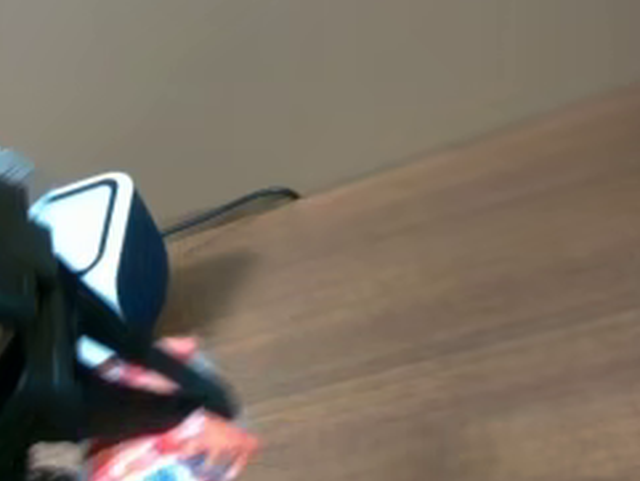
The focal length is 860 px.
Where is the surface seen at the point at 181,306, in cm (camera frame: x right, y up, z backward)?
(-9.1, -4.4, -56.7)

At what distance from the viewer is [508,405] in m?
0.373

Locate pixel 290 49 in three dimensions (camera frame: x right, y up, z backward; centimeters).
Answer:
(-2.1, 13.2, -59.0)

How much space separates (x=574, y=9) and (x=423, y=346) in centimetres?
27.1

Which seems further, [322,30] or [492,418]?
[322,30]

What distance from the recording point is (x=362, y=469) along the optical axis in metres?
0.374

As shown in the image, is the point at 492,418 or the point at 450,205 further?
the point at 450,205

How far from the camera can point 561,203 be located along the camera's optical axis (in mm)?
499

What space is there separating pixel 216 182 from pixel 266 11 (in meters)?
0.136

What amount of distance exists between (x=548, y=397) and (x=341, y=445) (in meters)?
0.094

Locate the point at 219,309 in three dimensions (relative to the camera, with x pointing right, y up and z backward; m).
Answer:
(-0.065, -0.044, -0.548)

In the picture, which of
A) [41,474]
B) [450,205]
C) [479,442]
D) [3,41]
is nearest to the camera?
[41,474]

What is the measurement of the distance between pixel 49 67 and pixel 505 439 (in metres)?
0.418

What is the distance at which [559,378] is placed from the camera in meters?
0.376

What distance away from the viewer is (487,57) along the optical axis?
0.587m

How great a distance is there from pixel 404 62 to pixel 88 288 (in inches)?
14.89

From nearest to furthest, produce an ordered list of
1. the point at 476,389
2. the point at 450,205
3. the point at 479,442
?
the point at 479,442
the point at 476,389
the point at 450,205

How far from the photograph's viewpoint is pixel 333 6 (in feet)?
1.881

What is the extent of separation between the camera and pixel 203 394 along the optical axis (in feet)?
0.865

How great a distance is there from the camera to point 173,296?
1.923ft

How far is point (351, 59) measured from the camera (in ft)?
1.943

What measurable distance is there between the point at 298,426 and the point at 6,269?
238mm
